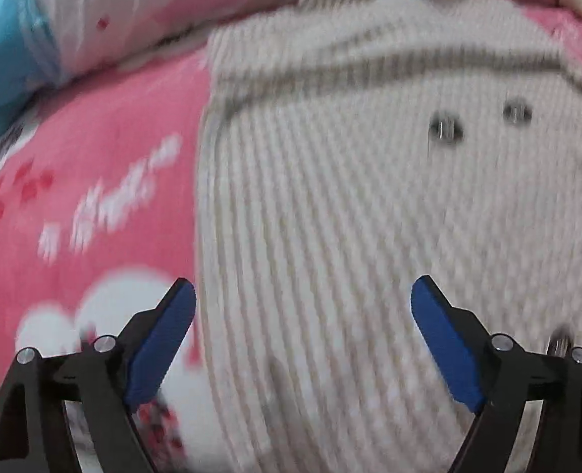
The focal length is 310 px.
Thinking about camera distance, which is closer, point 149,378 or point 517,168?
point 149,378

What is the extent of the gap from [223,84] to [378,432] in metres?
0.31

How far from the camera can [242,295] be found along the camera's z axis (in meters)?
0.19

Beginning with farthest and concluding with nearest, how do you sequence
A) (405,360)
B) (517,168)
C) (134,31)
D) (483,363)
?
(134,31) → (517,168) → (405,360) → (483,363)

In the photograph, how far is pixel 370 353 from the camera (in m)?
0.16

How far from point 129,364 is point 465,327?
9.5cm

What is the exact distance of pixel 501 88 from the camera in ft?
0.75

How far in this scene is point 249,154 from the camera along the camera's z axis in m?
0.24

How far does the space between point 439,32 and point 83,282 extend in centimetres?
42.8

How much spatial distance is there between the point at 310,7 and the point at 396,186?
339 mm

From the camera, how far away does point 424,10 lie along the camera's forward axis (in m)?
0.29

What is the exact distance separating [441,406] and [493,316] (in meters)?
0.06

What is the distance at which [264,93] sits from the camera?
0.884 ft

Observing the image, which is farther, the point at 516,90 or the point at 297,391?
the point at 516,90

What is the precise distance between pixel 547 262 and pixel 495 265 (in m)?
0.05

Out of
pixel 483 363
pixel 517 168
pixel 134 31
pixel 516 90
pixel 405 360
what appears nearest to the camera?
pixel 483 363

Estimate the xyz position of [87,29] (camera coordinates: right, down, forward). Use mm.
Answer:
(-323, -305, 322)

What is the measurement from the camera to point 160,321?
87 millimetres

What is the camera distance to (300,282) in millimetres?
188

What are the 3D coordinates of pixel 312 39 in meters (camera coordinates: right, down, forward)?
(0.022, -0.214, 0.290)

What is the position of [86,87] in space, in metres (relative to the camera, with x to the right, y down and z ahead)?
(-0.388, -0.264, 0.438)

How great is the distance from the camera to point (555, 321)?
0.435 feet

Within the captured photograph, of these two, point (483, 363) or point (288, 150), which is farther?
point (288, 150)
